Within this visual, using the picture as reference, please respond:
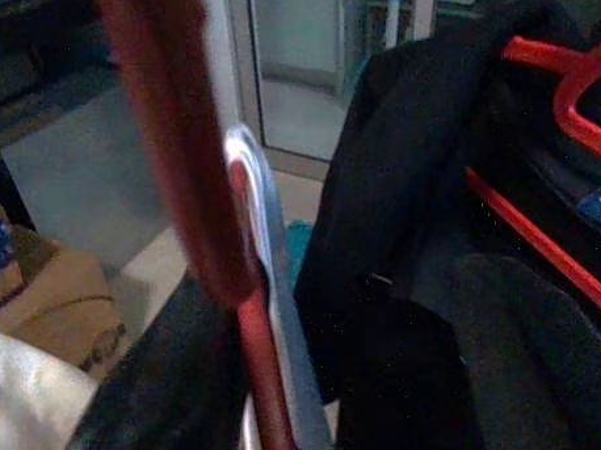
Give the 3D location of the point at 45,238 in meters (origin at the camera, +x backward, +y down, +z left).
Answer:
(-0.928, 0.022, 0.441)

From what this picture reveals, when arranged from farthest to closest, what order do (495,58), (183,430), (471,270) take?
1. (495,58)
2. (471,270)
3. (183,430)

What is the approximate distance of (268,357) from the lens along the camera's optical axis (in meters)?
0.078

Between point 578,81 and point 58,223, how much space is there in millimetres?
1026

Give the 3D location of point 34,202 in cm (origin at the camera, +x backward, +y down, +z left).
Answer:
(-98.0, -4.1, 48.6)

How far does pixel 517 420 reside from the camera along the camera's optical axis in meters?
0.069

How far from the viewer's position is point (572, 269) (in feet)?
0.669

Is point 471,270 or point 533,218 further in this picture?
point 533,218

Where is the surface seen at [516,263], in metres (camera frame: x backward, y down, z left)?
(-0.090, 0.007, -0.037)

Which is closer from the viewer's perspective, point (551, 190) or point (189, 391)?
point (189, 391)

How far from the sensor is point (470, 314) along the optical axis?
85 mm

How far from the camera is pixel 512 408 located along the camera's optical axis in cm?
7.1

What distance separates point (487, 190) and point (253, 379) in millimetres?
179

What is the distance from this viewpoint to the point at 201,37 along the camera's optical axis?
64 millimetres

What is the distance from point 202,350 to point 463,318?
4.3 cm

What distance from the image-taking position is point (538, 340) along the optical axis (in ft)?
0.237

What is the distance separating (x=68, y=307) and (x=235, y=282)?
89.6cm

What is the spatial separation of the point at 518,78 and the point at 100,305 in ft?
2.782

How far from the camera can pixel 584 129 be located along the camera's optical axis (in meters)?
0.194

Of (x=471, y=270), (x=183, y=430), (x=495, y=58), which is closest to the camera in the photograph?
(x=183, y=430)

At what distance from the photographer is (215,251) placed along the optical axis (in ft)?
0.220

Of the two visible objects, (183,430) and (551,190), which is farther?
(551,190)

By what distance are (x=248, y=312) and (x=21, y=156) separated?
3.241 ft
